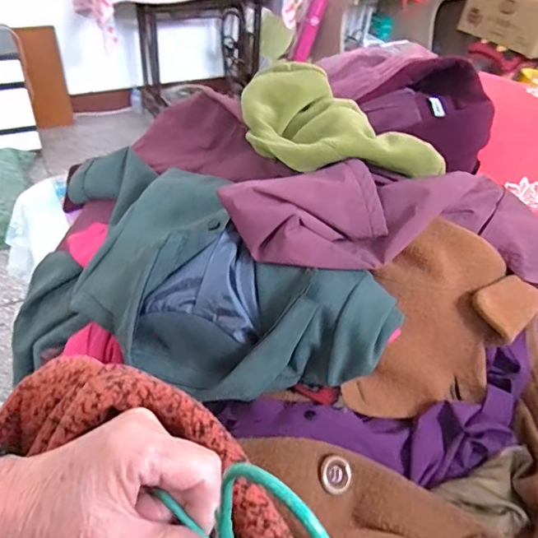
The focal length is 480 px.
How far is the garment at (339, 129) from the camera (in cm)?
65.6
